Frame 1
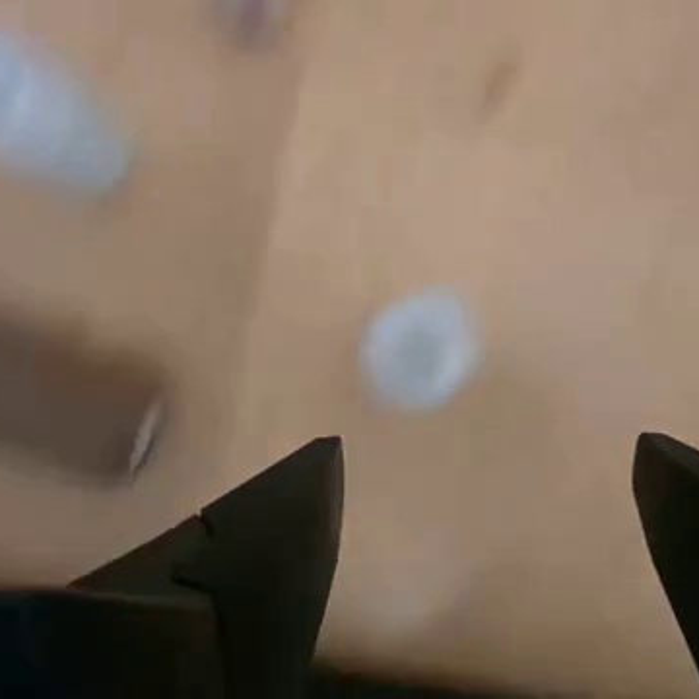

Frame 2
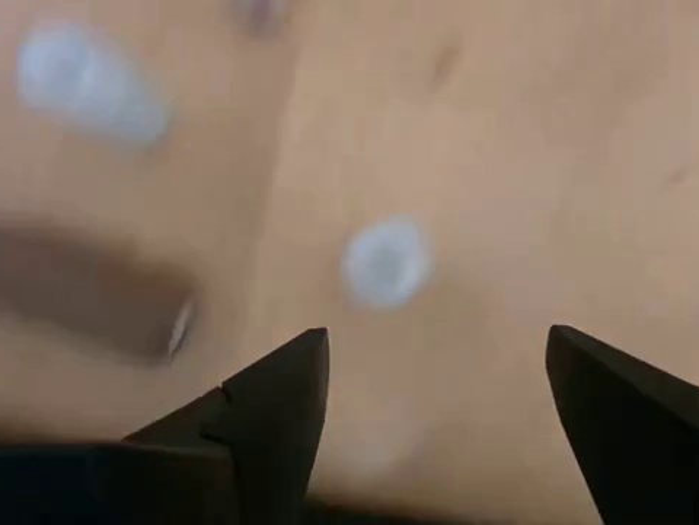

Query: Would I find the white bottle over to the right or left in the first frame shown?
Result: left
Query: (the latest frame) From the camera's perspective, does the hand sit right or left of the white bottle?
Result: right
